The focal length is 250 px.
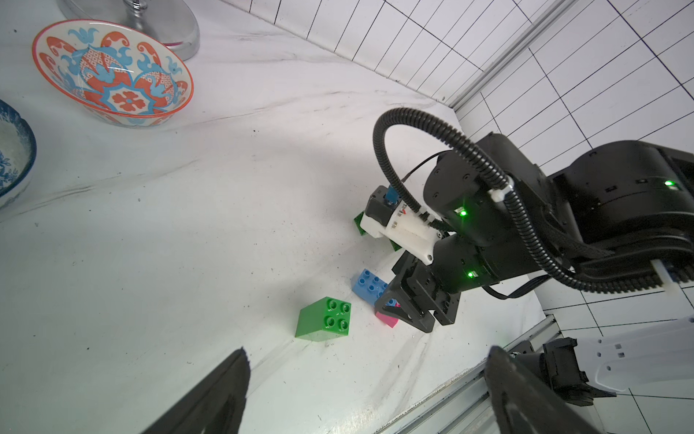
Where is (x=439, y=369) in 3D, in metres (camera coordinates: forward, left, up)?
(0.395, -0.152, -0.232)

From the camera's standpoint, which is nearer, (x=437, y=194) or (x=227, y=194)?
(x=437, y=194)

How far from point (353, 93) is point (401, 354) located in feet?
1.709

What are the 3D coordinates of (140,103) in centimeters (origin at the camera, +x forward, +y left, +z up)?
(31.2, 25.1, 12.9)

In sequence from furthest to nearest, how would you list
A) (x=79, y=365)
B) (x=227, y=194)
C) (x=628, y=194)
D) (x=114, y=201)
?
(x=227, y=194) > (x=114, y=201) > (x=79, y=365) > (x=628, y=194)

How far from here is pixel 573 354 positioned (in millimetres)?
383

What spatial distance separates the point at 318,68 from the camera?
550 millimetres

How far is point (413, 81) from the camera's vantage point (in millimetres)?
783

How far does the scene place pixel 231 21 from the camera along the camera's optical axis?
46.2 cm

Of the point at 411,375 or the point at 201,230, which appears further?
the point at 411,375

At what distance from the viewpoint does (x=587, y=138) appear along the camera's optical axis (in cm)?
60.8

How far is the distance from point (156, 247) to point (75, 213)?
2.73 inches

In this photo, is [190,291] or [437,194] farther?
[190,291]

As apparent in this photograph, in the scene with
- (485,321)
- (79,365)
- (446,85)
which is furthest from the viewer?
(446,85)

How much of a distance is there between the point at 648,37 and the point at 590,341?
65.0 centimetres

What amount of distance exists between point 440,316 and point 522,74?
839 mm

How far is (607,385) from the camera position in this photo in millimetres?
335

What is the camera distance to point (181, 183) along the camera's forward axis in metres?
0.306

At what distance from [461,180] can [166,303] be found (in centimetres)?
29.1

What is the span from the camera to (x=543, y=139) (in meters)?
0.693

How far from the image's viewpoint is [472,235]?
0.590ft

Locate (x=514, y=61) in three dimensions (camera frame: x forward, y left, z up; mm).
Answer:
(761, -532, 461)

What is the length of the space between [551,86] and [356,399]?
0.882 m
